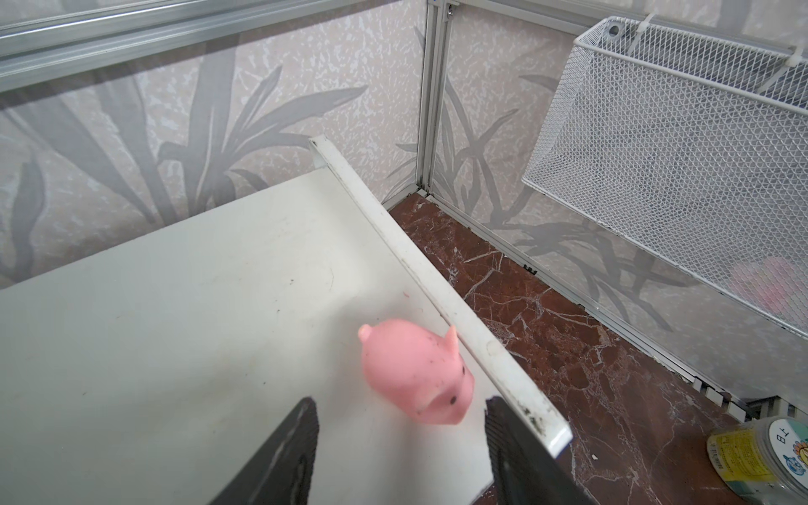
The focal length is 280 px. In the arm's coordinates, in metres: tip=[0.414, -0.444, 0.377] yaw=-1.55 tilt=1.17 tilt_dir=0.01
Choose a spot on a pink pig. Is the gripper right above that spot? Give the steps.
Pink pig: pixel (410, 371)
Going straight down, the gripper lands at: (399, 431)
Gap right in the image: about 0.004 m
Gap up in the image: about 0.012 m
Image right, in the arm's axes = (cos(yaw), sin(yaw)) = (cos(-1.55), sin(-1.55)) = (0.021, -1.000)
Image up, in the arm's axes = (-sin(yaw), cos(yaw)) = (1.000, 0.021)
Move = gap right * image right + gap up * image up = 0.004 * (0.021, -1.000) + 0.012 * (1.000, 0.021) = (0.012, -0.004) m
Goal = tip + move = (0.414, -0.444) + (0.012, -0.004) = (0.426, -0.448) m
Length of the move = sqrt(0.012^2 + (-0.004)^2) = 0.013 m
Lined up (within 0.02 m)? 0.013 < 0.02, so yes
